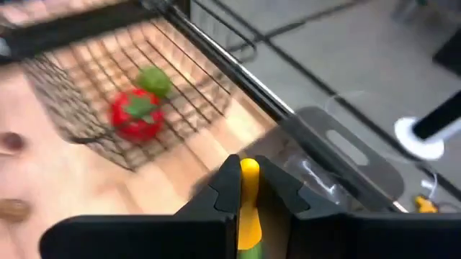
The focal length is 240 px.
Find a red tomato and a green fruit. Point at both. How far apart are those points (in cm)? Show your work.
Red tomato: at (135, 101), depth ≈ 28.7 cm
Green fruit: at (153, 80), depth ≈ 34.4 cm
Gap in the image plane ≈ 3.8 cm
Depth gap = 34.4 - 28.7 = 5.7 cm
Total distance = sqrt(gap in the image plane^2 + depth gap^2) = sqrt(3.8^2 + 5.7^2) = 6.9 cm
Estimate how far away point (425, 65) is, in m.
1.93
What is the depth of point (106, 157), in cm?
31.1
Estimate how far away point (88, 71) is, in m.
0.40
